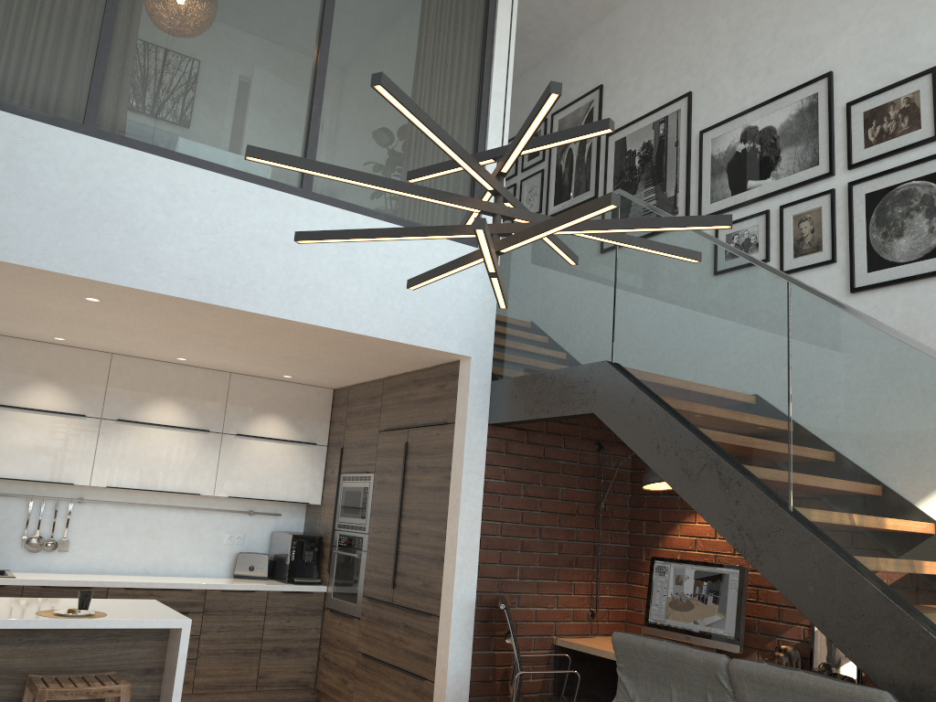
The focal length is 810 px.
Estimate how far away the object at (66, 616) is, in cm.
377.7
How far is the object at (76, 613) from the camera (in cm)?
374.5
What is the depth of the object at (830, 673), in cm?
392.5
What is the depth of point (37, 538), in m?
5.662
